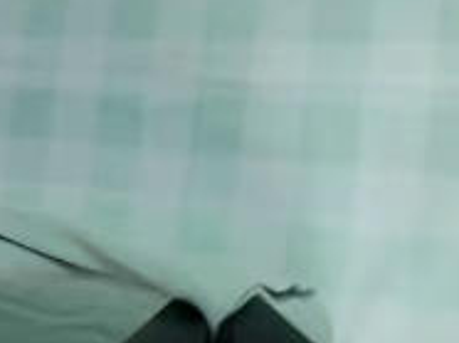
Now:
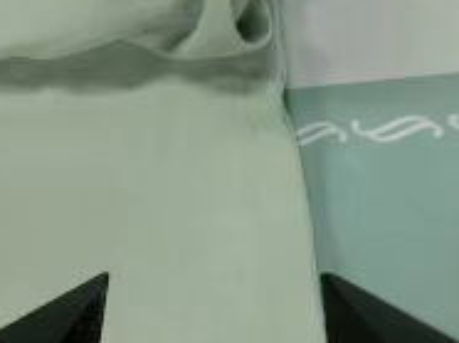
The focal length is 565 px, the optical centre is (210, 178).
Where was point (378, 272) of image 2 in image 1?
out of view
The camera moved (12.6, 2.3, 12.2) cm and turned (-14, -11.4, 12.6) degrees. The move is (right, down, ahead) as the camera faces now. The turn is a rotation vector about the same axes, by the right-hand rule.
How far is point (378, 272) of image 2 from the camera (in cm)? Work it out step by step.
Match in image 1: out of view, so can't triangulate
Estimated depth ~ 23.7 cm
